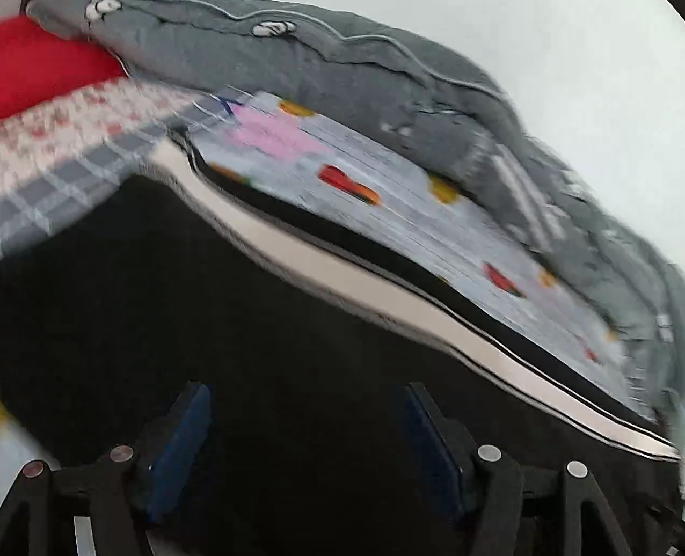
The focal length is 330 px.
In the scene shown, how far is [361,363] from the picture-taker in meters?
0.188

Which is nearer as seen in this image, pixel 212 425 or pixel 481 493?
pixel 481 493

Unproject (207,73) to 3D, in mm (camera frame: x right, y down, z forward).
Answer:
(-188, -309, 393)

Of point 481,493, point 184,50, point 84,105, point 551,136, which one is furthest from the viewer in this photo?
point 551,136

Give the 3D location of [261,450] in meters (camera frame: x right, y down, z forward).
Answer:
(-0.035, 0.076, 0.129)

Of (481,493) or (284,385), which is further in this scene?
(284,385)

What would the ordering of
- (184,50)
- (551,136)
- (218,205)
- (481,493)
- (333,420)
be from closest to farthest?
(481,493), (333,420), (218,205), (184,50), (551,136)

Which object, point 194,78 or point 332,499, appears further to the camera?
point 194,78

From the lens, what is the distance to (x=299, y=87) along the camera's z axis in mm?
449

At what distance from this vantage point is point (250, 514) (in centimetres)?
10.6

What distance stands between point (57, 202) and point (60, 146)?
0.101 meters

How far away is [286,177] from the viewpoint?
318 mm

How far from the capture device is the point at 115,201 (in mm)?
166

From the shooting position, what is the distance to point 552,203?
458 millimetres

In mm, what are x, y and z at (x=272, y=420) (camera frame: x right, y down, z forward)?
(-32, 66, 142)

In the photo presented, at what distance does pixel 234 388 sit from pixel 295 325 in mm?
53

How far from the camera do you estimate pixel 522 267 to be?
474 mm

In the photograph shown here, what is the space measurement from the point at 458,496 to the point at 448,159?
18.53 inches

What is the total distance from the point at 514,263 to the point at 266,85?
0.460 m

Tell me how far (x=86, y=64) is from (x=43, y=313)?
0.448 meters

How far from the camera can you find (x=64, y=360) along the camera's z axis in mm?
105

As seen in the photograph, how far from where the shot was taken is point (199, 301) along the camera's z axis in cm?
16.4

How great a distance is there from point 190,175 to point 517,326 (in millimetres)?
363
